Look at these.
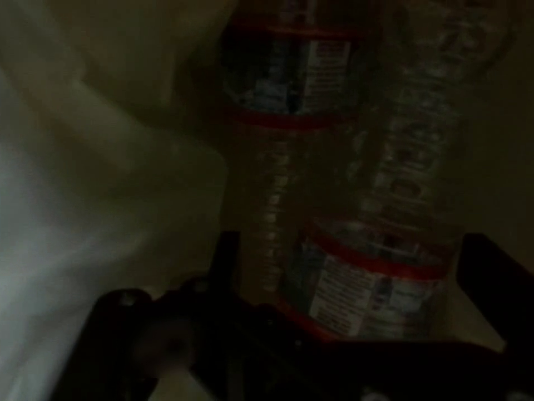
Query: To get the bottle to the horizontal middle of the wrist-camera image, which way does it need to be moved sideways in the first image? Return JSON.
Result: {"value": "left"}
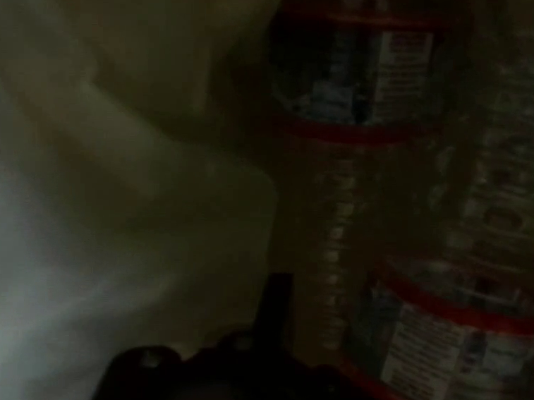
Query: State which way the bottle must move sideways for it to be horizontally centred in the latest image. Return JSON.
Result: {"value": "left"}
